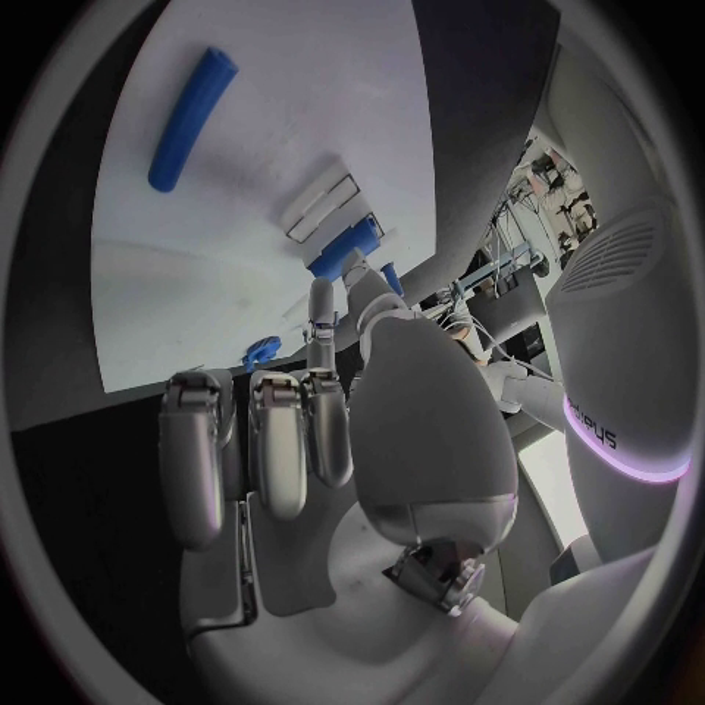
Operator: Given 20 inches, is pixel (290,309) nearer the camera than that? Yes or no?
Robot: Yes
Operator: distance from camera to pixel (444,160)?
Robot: 136 millimetres
